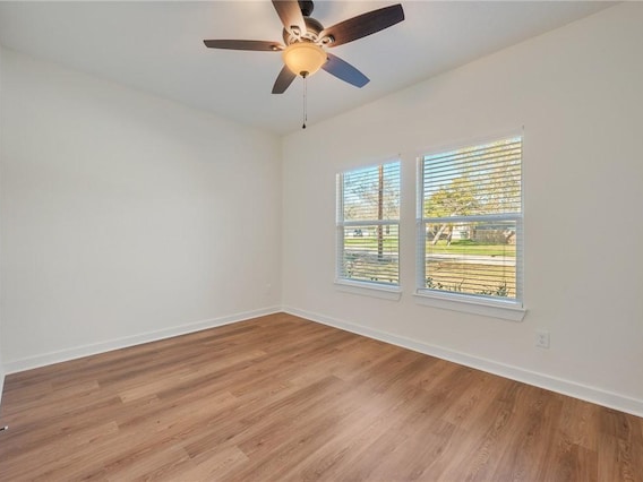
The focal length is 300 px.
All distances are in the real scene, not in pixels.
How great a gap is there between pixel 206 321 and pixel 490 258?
324 centimetres

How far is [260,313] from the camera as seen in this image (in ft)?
14.5

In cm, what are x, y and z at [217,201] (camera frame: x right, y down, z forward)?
(-137, -52, 393)

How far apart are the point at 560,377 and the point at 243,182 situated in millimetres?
3909

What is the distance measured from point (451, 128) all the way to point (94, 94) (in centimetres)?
351

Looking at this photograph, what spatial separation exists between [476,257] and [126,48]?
3.57 meters

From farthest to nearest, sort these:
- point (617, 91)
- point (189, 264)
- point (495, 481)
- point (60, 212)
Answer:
1. point (189, 264)
2. point (60, 212)
3. point (617, 91)
4. point (495, 481)

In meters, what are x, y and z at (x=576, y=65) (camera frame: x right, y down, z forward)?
(1.89, -1.31, 2.35)

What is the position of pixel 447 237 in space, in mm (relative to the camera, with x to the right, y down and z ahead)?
(1223, -41, 3029)

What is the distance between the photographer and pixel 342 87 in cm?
319

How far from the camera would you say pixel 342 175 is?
399 centimetres

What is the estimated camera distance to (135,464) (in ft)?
4.97

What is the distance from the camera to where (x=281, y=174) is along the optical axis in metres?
4.73

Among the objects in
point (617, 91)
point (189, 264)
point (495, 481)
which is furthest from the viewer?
point (189, 264)

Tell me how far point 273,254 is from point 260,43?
3.05 meters

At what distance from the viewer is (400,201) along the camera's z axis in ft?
11.0

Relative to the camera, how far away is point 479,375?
266cm

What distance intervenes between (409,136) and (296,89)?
51.2 inches

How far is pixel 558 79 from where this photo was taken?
7.96 ft

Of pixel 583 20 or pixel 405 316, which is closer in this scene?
pixel 583 20

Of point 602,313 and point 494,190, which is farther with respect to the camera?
point 494,190

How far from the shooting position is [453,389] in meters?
2.40

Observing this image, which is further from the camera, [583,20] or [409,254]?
[409,254]
